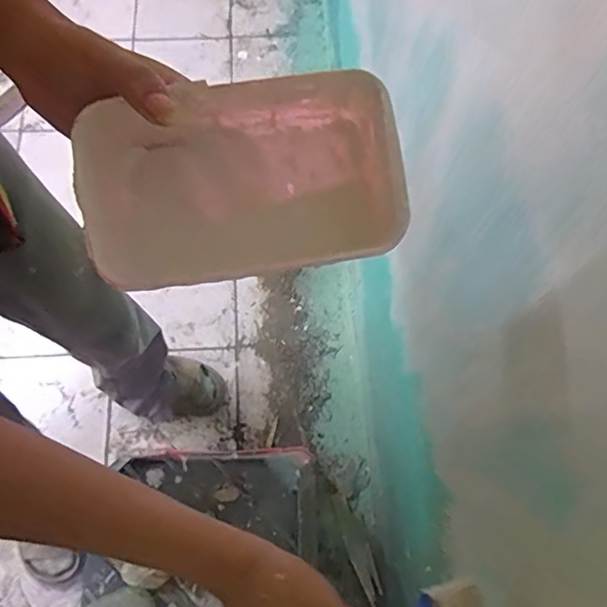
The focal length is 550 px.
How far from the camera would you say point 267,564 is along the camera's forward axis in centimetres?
35.8

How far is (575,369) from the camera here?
0.348m

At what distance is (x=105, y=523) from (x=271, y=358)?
35.13 inches

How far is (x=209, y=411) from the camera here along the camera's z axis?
121.1 centimetres

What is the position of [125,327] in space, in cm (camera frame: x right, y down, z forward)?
(-25.7, 3.5, 79.2)

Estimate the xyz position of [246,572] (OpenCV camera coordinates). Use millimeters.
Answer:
(-37, 174, 354)

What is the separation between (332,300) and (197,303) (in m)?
0.316

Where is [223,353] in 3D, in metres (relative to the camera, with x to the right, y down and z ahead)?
(-0.183, 0.115, 1.246)

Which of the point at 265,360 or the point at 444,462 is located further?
the point at 265,360

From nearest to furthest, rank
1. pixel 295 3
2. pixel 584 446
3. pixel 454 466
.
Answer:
pixel 584 446
pixel 454 466
pixel 295 3

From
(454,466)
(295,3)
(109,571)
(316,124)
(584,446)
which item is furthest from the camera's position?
(295,3)

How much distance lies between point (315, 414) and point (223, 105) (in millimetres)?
948

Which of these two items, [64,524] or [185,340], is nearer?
[64,524]

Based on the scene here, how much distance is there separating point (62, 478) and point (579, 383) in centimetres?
34.5

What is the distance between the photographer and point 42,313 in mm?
723

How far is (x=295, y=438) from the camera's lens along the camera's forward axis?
3.910ft

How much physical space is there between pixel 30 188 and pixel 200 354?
2.235 ft

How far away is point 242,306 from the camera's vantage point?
128.7 centimetres

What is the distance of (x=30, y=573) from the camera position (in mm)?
1068

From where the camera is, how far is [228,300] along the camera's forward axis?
1.289 m

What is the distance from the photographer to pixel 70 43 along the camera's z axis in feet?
1.039

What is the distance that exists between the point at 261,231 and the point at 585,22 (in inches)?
9.58
